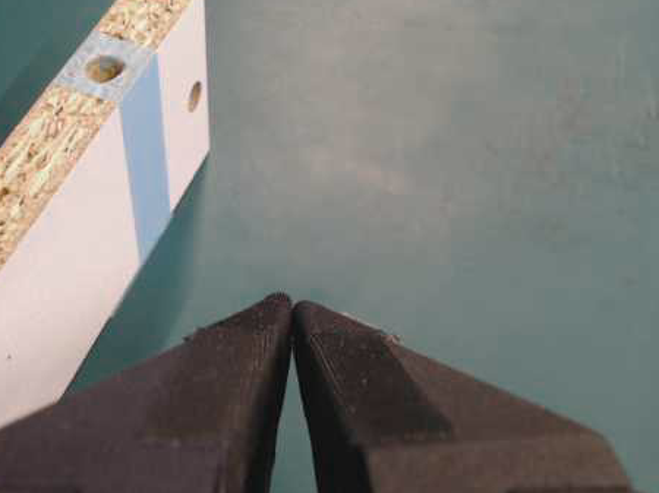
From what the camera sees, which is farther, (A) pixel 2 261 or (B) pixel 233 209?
(B) pixel 233 209

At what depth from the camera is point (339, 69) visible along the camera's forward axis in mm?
268

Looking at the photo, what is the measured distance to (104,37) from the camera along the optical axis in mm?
194

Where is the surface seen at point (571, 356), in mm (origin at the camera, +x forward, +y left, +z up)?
(216, -55, -25)

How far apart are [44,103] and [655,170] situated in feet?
0.524

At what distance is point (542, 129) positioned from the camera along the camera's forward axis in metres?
0.260

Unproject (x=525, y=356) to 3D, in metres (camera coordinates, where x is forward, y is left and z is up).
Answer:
(0.215, -0.045, -0.025)

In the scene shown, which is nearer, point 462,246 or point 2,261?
point 2,261

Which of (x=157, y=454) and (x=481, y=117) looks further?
(x=481, y=117)

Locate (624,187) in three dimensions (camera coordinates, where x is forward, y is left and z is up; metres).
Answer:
(0.249, -0.077, 0.015)

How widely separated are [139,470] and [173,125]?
0.146 metres

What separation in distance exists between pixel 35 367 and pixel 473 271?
10.6 cm

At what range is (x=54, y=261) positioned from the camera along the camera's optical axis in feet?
0.580

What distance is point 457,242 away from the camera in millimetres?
234

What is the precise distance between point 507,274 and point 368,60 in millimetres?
80

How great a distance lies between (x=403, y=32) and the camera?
0.915ft

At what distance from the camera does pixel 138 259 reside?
22.0 cm

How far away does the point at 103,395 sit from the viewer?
0.093m

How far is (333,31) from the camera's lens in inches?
10.91

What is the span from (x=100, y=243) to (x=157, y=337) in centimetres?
2.8

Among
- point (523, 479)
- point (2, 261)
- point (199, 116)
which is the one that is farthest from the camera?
point (199, 116)

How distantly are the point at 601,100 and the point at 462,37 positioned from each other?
0.145 ft

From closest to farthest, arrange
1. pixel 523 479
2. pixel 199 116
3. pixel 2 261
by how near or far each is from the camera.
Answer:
pixel 523 479 < pixel 2 261 < pixel 199 116
